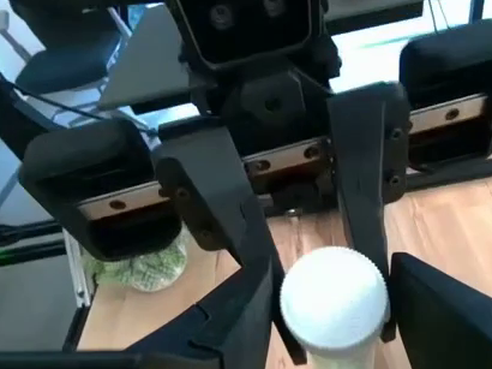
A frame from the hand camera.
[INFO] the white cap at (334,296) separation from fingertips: 16 mm
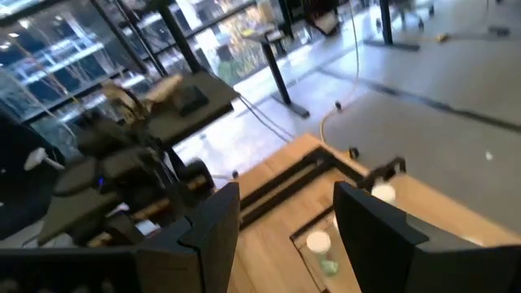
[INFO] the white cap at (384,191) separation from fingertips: 250 mm
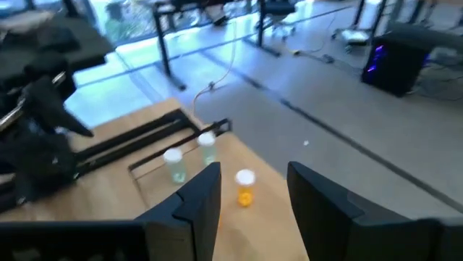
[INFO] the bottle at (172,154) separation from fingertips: 266 mm
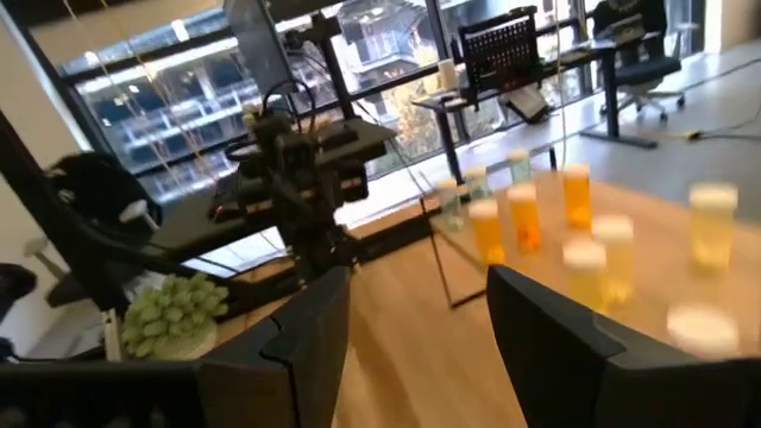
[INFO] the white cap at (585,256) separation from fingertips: 189 mm
